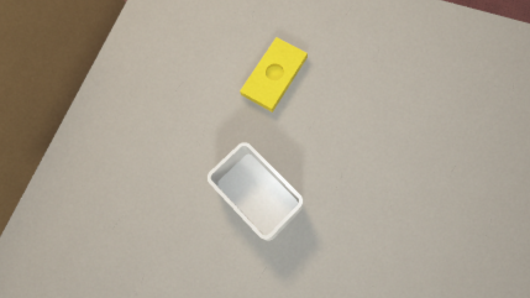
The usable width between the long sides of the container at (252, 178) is 62 millimetres.
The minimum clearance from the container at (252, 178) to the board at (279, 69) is 66 millimetres.
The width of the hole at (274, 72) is 27 millimetres.
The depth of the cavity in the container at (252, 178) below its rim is 46 millimetres.
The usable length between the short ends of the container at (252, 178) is 104 millimetres.
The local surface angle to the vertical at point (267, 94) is 90°.
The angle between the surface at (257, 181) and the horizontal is 0°.
